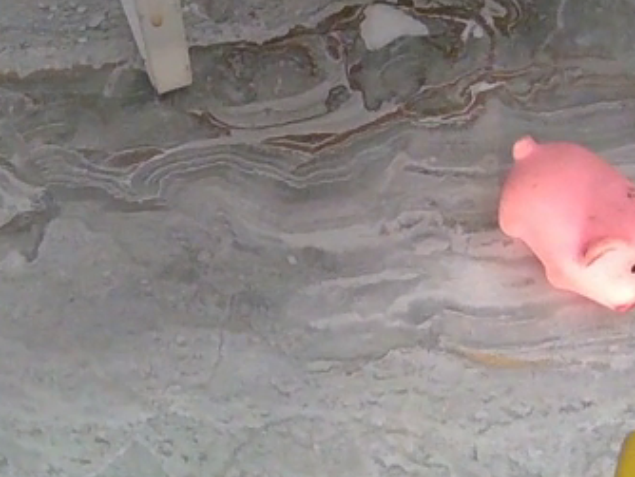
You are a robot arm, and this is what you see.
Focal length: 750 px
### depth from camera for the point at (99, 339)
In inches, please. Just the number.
7.7

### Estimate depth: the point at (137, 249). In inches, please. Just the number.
8.2

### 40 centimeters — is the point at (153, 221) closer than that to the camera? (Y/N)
Y.

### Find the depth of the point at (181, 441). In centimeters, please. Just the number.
18.6

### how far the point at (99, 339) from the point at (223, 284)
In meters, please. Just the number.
0.036

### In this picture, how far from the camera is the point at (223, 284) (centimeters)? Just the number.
20.5

